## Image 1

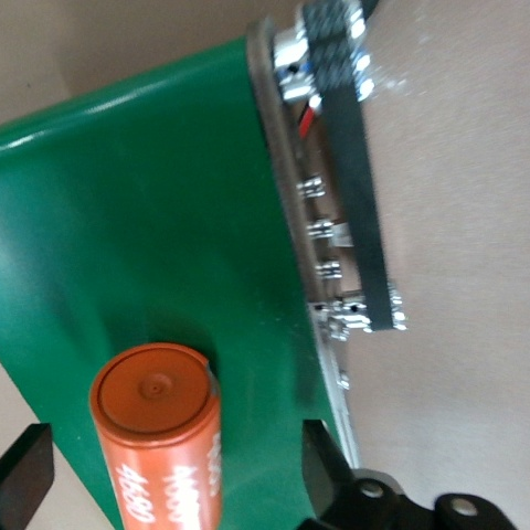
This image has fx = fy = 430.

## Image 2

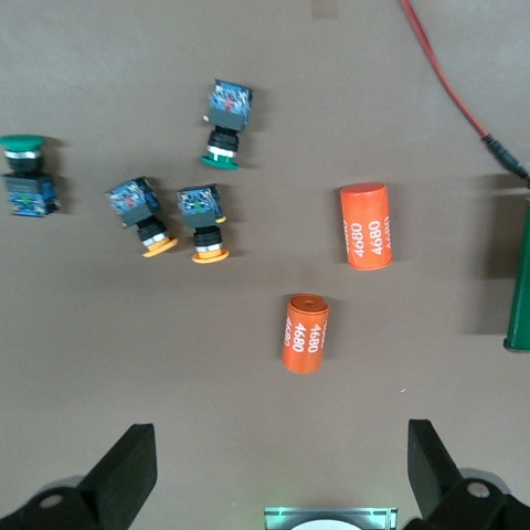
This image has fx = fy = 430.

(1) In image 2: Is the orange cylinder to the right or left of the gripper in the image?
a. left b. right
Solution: b.
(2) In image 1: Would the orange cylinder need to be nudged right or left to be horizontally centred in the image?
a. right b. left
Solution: a.
